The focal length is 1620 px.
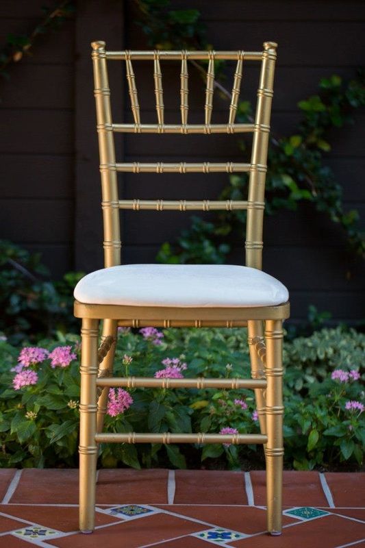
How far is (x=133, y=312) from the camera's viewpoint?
3.13 m

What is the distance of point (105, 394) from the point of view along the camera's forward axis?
367 cm

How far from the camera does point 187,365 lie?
4539mm

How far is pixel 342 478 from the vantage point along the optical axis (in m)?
3.86

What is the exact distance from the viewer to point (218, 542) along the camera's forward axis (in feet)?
10.3

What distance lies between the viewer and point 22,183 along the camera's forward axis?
6289 mm

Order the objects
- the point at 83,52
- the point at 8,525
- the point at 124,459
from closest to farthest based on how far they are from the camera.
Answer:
1. the point at 8,525
2. the point at 124,459
3. the point at 83,52

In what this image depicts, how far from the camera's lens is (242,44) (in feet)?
20.1

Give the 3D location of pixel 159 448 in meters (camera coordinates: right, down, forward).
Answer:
(-0.06, 0.43, 3.97)

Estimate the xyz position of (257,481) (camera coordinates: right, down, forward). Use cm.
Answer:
(18, 49, 383)

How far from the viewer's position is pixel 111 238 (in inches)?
151

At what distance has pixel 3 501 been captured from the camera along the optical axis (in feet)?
11.7

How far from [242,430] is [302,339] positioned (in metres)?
1.56

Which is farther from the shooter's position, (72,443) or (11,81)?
(11,81)

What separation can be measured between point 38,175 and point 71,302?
0.54 metres

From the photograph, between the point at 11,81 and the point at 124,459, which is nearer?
the point at 124,459

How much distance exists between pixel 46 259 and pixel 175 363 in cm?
217

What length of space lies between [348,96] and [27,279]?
4.61 ft

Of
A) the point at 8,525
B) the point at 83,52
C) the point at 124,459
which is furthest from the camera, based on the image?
the point at 83,52

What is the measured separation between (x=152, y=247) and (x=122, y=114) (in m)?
0.54

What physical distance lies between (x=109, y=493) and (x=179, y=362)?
29.6 inches

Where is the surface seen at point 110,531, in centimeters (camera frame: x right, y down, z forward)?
(-14, 52, 325)

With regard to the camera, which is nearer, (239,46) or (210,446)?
(210,446)
